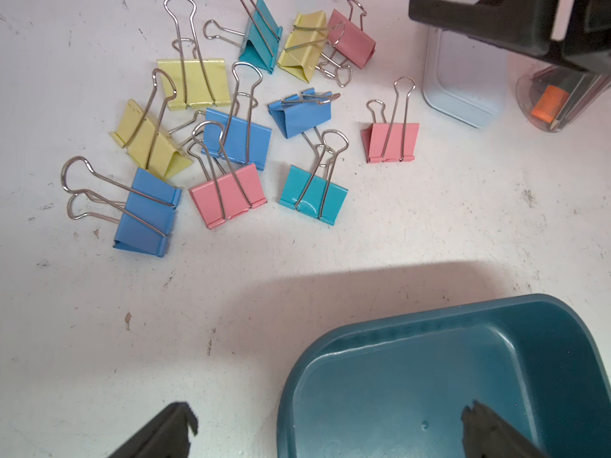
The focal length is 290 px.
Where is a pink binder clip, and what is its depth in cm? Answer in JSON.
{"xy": [232, 194], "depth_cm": 22.7}
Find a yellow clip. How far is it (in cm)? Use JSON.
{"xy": [298, 60], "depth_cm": 26.9}
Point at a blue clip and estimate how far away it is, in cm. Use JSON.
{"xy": [298, 113], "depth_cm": 25.5}
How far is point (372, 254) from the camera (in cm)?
26.1
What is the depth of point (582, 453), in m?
0.217
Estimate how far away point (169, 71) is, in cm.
22.9
